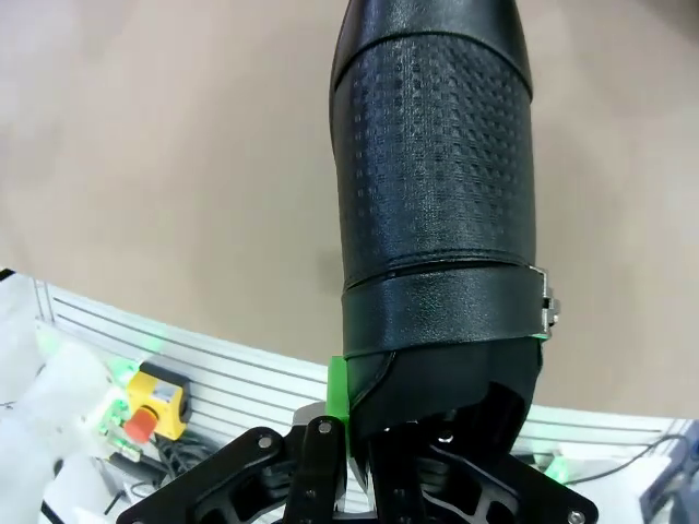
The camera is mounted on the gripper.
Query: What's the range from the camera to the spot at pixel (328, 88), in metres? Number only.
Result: 0.199
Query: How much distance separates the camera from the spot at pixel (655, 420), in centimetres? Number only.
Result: 41.5
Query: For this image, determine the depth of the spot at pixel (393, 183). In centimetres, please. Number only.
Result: 10.5
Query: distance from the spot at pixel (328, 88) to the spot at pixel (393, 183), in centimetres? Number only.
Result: 12.2
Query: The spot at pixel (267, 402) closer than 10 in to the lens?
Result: No.
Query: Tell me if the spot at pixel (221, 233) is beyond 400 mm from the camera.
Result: No.
